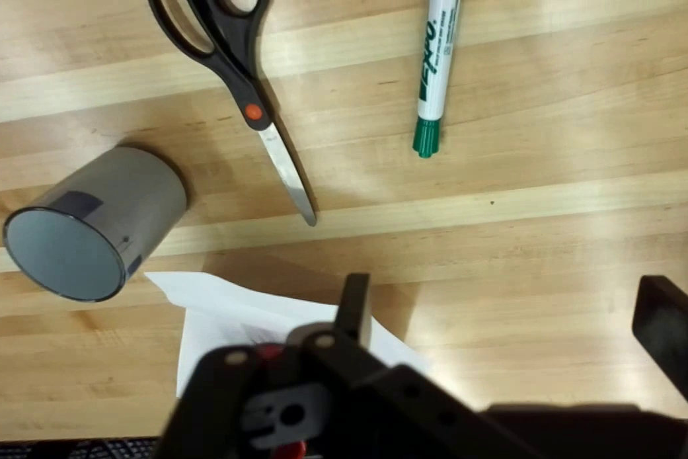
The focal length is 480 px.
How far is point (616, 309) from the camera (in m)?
0.414
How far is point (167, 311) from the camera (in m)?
0.460
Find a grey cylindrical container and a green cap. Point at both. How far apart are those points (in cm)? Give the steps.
Grey cylindrical container: at (80, 237), depth: about 28.9 cm
Green cap: at (427, 129), depth: about 31.7 cm
Offset across the image: about 21.9 cm
Depth offset = 31.7 - 28.9 = 2.8 cm
Total distance = sqrt(offset across the image^2 + depth offset^2) = sqrt(21.9^2 + 2.8^2) = 22.1 cm
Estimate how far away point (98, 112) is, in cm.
34.6
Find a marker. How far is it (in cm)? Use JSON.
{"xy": [442, 18], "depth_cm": 27.6}
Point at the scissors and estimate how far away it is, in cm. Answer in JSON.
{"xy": [230, 28], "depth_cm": 29.8}
